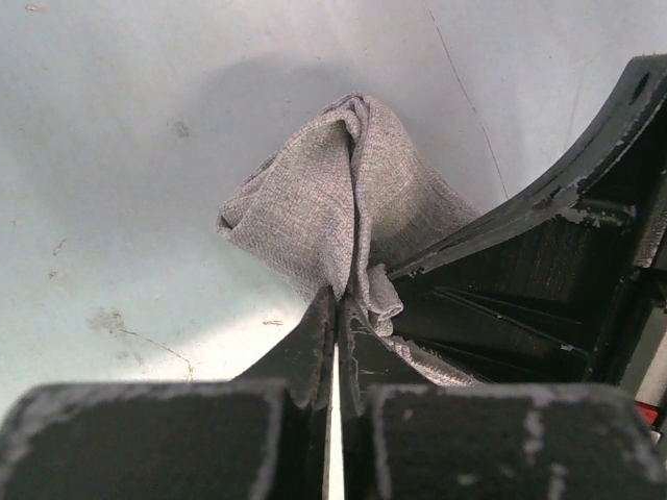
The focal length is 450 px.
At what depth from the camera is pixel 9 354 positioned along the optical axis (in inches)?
5.75

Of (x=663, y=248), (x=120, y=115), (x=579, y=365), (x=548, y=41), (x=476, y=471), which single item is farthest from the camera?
(x=548, y=41)

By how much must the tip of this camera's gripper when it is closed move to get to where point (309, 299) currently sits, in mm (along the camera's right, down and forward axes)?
(-11, -1, 9)

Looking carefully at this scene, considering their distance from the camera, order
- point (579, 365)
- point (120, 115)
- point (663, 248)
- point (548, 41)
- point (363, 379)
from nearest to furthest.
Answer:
point (363, 379), point (663, 248), point (579, 365), point (120, 115), point (548, 41)

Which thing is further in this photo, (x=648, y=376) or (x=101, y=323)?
(x=101, y=323)

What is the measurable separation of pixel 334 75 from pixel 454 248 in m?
0.08

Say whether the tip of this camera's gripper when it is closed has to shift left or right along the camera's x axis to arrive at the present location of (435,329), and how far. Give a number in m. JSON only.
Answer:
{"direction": "right", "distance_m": 0.032}

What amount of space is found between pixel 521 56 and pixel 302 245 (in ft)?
0.46

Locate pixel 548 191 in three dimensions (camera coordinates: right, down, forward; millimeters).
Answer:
(61, -17, 125)

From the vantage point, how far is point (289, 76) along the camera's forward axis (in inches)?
6.53

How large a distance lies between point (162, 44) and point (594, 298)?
157mm

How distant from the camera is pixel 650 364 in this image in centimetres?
10.6

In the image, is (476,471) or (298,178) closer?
(476,471)

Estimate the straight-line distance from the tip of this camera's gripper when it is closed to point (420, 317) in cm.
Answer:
2.8

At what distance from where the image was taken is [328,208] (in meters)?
0.14

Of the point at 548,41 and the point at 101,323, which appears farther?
the point at 548,41

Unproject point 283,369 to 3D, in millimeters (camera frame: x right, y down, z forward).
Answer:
(-9, 23, 85)

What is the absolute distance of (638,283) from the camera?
0.357 ft

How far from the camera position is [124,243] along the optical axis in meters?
0.15

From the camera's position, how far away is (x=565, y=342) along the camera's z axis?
129 millimetres

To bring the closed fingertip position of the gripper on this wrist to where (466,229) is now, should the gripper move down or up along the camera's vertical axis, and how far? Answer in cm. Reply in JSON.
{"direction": "up", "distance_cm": 2.5}

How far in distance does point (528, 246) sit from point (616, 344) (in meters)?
0.03

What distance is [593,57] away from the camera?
212 millimetres

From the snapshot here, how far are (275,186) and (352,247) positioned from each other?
3.0 cm

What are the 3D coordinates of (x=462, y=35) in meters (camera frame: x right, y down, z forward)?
(0.054, -0.091, 0.187)

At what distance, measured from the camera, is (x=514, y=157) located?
203 millimetres

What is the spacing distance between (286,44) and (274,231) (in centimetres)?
7.4
